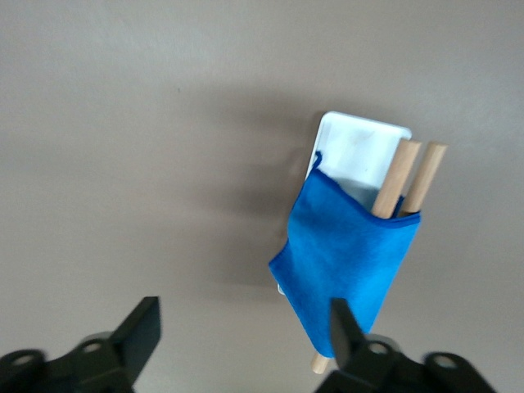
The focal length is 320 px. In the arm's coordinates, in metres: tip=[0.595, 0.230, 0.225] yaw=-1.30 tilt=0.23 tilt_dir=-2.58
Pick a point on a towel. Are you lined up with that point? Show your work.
Towel: at (345, 253)
Where the gripper would land: (242, 194)
Offset right in the image ≈ 0.091 m
Offset up in the image ≈ -0.024 m
Image right, in the arm's axes = (cos(yaw), sin(yaw)) = (cos(-1.30), sin(-1.30)) = (0.267, -0.964)
Image up, in the arm's axes = (-sin(yaw), cos(yaw)) = (0.964, 0.267)
Move = offset right * image right + offset up * image up = 0.091 * (0.267, -0.964) + (-0.024) * (0.964, 0.267) = (0.001, -0.094) m
Goal = tip + move = (0.595, 0.230) + (0.001, -0.094) = (0.596, 0.136) m
Length of the move = sqrt(0.001^2 + (-0.094)^2) = 0.094 m
Lined up (within 0.02 m)? 0.094 >= 0.02, so no
